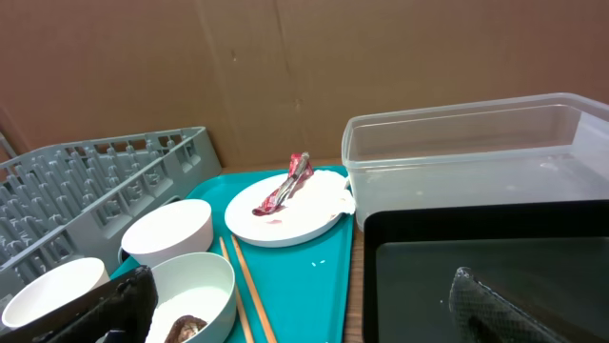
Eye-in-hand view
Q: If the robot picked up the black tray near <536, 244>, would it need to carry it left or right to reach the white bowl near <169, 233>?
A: Left
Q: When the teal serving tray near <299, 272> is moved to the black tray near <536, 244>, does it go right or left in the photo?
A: Right
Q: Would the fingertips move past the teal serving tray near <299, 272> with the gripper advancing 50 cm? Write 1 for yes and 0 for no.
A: 1
